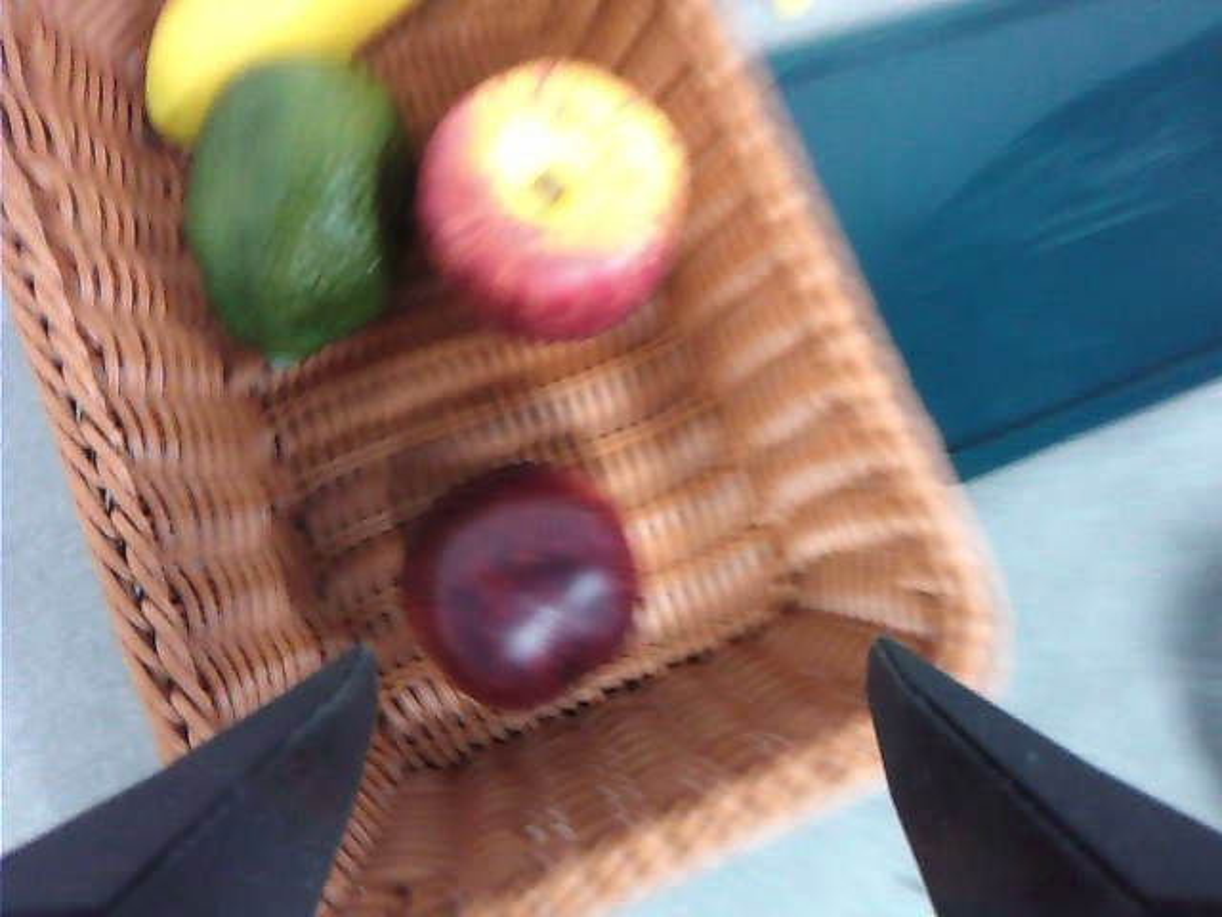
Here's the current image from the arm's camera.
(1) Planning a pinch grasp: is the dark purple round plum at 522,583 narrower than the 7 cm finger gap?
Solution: yes
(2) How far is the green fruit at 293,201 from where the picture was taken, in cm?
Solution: roughly 21.5 cm
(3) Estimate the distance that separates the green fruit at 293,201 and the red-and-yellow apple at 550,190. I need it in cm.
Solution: roughly 6.4 cm
